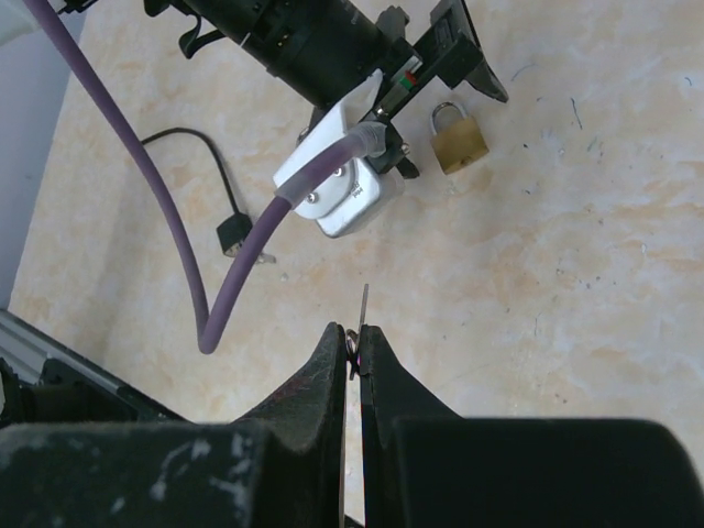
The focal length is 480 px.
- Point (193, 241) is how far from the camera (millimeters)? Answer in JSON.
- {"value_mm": 518}
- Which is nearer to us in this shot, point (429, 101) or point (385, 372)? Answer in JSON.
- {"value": "point (385, 372)"}
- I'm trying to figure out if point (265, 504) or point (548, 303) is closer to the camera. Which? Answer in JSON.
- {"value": "point (265, 504)"}
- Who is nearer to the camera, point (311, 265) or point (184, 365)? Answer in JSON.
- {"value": "point (311, 265)"}
